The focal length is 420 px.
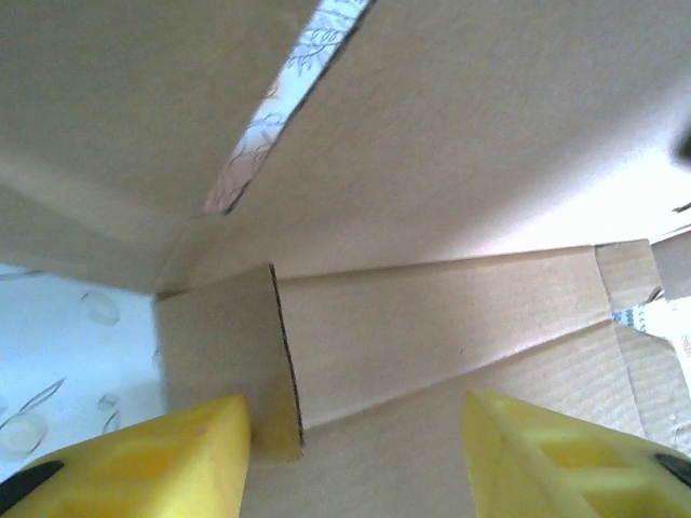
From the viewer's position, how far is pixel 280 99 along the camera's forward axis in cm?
16.4

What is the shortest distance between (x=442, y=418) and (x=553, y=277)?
0.122 metres

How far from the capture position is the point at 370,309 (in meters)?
0.163

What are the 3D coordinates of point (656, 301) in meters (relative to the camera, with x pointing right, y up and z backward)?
(0.238, -0.032, -0.322)

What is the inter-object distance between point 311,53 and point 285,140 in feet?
0.426

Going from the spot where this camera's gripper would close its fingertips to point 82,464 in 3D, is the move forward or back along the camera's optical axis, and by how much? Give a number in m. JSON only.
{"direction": "back", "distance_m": 0.030}

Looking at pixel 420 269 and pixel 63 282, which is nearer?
pixel 63 282

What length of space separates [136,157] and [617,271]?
31.9cm

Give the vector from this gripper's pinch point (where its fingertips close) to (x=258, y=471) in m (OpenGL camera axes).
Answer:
(-0.029, -0.029, -0.031)

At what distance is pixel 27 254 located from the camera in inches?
3.68

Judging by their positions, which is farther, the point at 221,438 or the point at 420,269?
the point at 420,269

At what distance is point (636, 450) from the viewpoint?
64mm

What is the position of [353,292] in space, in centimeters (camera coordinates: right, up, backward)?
(0.2, -1.3, -16.1)

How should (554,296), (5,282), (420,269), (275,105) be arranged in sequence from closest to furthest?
(5,282) < (275,105) < (420,269) < (554,296)

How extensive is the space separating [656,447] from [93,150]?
100 millimetres

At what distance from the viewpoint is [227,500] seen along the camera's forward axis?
0.079 metres

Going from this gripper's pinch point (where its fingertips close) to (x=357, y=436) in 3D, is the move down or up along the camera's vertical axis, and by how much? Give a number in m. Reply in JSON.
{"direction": "down", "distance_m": 0.028}

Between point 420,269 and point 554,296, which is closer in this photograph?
point 420,269

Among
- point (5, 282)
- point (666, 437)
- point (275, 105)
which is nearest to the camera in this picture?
point (5, 282)

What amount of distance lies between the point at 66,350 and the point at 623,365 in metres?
0.299

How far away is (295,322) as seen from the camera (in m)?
0.144

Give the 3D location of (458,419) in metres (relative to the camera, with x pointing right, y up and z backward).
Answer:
(0.046, -0.067, -0.175)

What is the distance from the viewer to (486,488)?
0.080 metres

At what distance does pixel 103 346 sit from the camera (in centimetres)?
11.0

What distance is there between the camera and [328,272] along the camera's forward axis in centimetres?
15.4

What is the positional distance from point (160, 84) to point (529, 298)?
0.702 feet

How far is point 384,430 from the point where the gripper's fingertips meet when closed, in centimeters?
6.7
